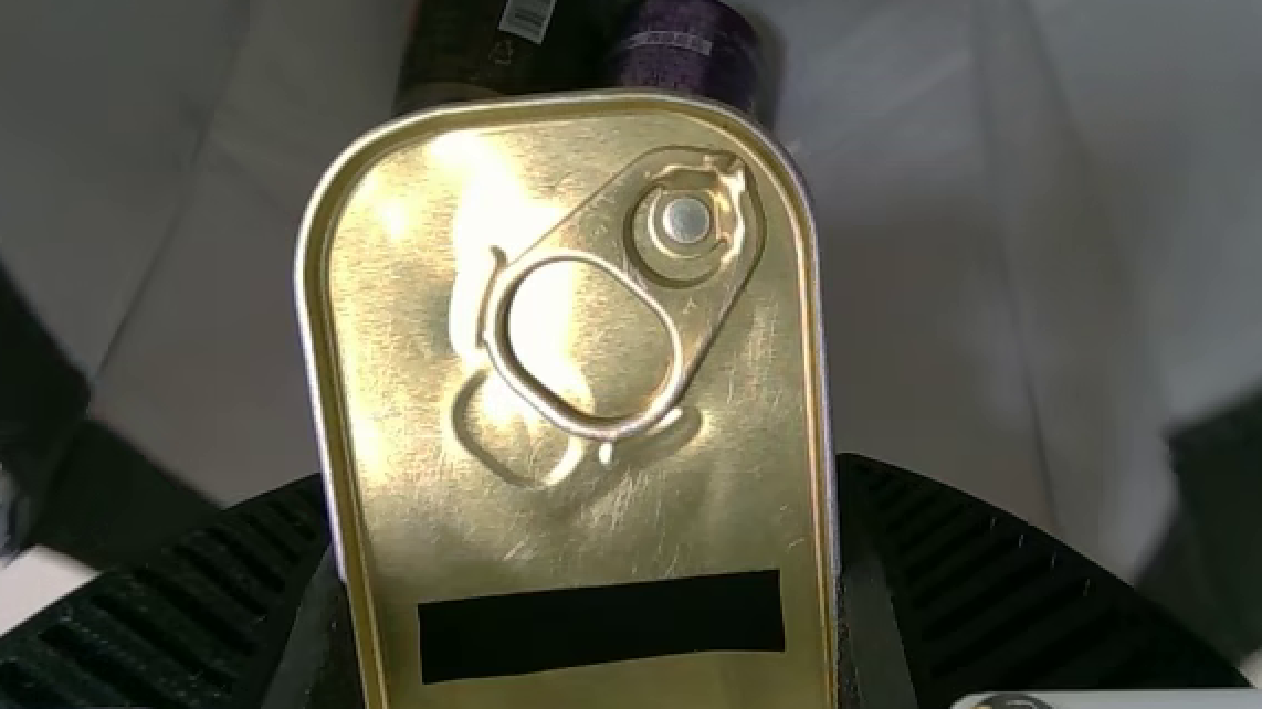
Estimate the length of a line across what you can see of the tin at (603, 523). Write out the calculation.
Actual size ≈ 5.3 cm
Edge pixels: (336, 545), (829, 505)
Apparent size = √((829 - 336)² + (545 - 505)²) = 495 px
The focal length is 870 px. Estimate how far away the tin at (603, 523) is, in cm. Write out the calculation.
Depth = focal length × actual size / apparent size = 870 × 5.3 / 495 = 9.3 cm
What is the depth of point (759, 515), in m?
0.094
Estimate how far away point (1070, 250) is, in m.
0.299
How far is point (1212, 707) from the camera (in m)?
0.064
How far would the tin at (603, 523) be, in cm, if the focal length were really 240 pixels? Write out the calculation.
Depth = focal length × actual size / apparent size = 240 × 5.3 / 495 = 2.6 cm
